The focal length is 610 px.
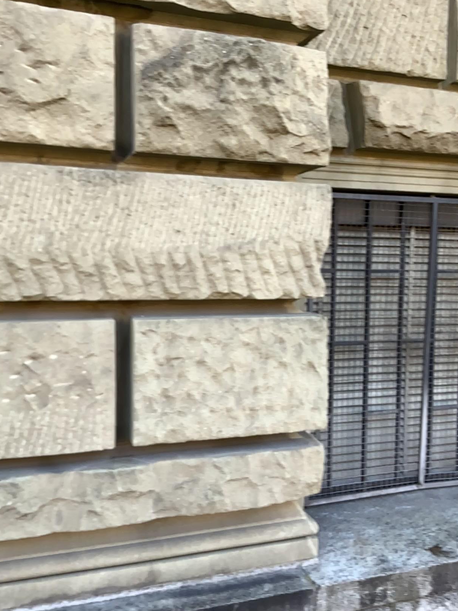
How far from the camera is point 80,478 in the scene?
2.06 meters

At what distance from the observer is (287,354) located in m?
2.26

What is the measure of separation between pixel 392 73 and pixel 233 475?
1.92 meters

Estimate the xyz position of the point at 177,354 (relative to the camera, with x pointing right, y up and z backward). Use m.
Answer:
(-0.18, -0.17, -2.13)

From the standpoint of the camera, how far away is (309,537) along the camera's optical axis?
8.05ft

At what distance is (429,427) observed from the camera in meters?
3.25

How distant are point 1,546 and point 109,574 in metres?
0.39

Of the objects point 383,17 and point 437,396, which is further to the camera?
point 437,396

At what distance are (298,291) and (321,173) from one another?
0.56 m

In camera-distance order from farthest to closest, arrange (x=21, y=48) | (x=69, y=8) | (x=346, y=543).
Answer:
1. (x=346, y=543)
2. (x=69, y=8)
3. (x=21, y=48)

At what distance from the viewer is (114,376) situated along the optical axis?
2.10m

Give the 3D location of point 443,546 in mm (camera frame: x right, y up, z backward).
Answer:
(905, -1018, -2570)

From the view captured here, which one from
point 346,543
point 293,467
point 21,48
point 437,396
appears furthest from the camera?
point 437,396

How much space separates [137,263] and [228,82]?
707 millimetres

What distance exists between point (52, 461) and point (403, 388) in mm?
1926

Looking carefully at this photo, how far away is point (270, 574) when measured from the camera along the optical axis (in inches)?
90.7

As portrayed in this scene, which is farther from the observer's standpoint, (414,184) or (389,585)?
(414,184)

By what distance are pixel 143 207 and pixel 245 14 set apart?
808mm

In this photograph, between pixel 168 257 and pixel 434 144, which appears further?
pixel 434 144

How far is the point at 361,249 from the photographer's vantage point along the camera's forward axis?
3.08m

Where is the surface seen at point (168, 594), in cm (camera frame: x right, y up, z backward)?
(-21, -102, -217)

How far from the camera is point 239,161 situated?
7.19 ft

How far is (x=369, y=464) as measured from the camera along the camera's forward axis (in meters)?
3.19
